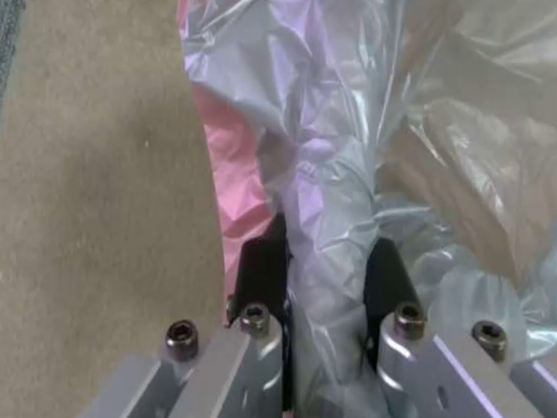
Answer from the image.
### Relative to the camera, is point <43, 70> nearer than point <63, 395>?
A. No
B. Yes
A

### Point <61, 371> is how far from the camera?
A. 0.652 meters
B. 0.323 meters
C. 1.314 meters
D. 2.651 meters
B

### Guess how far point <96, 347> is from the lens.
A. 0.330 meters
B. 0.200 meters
A

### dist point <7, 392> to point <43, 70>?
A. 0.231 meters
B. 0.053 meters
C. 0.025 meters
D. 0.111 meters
A

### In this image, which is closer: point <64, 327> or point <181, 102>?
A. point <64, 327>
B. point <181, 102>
A

